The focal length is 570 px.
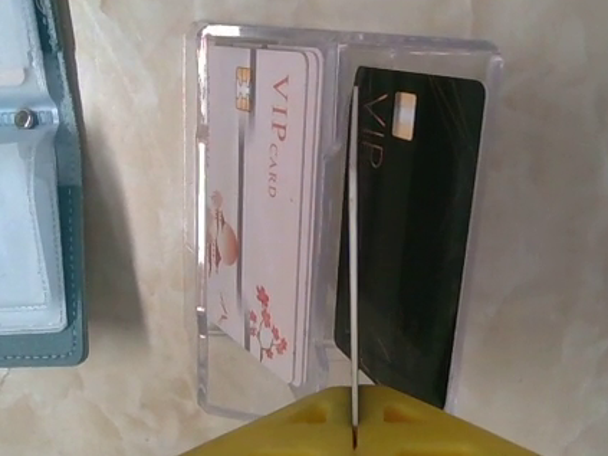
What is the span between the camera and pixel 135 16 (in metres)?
0.176

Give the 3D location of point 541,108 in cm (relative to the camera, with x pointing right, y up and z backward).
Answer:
(7.4, 3.7, -17.0)

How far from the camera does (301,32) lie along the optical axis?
0.561 ft

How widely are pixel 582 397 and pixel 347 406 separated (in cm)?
15.2

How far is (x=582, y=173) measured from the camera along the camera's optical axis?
6.87 inches

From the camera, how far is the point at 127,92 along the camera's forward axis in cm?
18.3

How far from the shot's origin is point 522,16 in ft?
0.534

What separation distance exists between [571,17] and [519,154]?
0.044 metres

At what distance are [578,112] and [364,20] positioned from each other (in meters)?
0.073

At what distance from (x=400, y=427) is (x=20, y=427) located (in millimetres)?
198

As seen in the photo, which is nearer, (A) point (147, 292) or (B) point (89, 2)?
(B) point (89, 2)

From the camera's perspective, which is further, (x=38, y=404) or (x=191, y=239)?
(x=38, y=404)

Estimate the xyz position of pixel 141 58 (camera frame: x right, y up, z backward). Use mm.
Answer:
(-51, 53, -179)

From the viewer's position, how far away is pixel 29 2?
0.564 ft

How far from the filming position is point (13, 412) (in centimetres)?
22.4

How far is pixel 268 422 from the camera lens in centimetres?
8.0

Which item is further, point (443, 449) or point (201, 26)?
point (201, 26)

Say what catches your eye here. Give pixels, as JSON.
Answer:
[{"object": "clear plastic box", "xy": [325, 36]}, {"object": "dark card", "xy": [414, 226]}, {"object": "pale VIP card", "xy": [279, 212]}]
